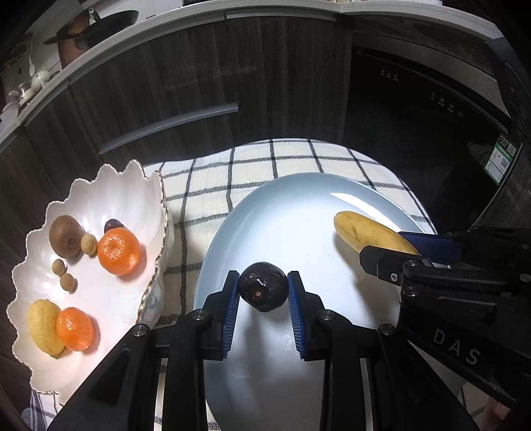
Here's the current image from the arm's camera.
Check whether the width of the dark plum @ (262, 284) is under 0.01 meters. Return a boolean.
false
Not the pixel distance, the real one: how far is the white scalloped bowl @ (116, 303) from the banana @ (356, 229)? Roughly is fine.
Approximately 0.23 meters.
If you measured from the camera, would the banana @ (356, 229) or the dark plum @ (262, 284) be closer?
Looks like the dark plum.
